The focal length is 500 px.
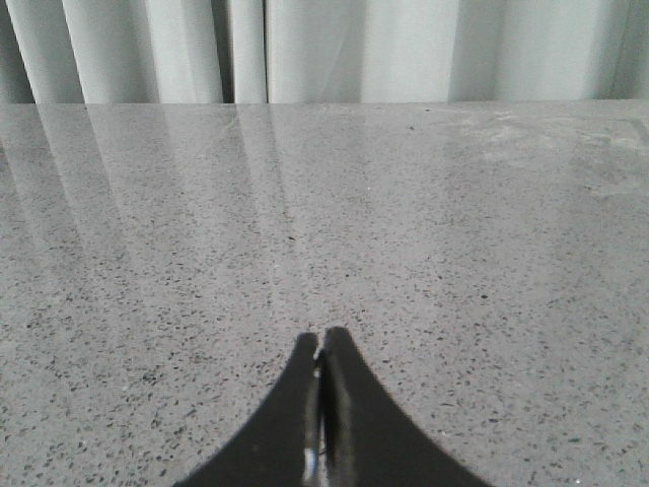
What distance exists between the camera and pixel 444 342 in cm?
23.3

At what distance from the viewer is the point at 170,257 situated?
0.313m

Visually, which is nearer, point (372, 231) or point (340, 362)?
point (340, 362)

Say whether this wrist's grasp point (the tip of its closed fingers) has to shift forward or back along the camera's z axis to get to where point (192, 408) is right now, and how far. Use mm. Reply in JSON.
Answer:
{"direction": "forward", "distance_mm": 88}

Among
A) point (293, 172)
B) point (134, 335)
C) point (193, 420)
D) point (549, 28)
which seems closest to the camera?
point (193, 420)

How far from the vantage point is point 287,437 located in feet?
0.236

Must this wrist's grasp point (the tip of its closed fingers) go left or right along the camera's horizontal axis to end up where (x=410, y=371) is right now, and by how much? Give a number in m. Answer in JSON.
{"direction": "right", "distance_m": 0.036}

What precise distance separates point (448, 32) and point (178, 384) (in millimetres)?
516

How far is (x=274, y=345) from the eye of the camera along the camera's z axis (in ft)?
0.772

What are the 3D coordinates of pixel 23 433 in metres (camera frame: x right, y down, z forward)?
(-0.116, 0.079, 0.196)

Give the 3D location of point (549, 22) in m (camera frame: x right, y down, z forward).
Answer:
(0.262, -0.240, 0.578)

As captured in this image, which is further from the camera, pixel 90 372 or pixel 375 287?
pixel 375 287

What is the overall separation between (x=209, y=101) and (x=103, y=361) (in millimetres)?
490

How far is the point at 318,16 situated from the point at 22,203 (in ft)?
1.284

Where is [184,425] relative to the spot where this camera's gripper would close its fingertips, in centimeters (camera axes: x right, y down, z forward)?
(-5.7, 4.4, 8.0)

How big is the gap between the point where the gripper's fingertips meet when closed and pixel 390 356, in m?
0.116

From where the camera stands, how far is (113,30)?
65.2 cm

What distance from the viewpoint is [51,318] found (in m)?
0.262

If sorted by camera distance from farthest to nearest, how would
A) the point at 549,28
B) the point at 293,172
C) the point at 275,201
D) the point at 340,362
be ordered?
the point at 549,28 > the point at 293,172 > the point at 275,201 > the point at 340,362

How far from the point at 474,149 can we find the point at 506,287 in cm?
22.8

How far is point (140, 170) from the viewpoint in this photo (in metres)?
0.450

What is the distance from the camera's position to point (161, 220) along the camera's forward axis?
0.359 metres

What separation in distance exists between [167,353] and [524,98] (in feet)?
1.813

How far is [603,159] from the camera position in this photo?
16.96 inches

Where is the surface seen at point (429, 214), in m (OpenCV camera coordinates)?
(0.076, -0.012, 0.351)

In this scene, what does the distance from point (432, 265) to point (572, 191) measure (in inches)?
6.16

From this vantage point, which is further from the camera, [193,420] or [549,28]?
[549,28]
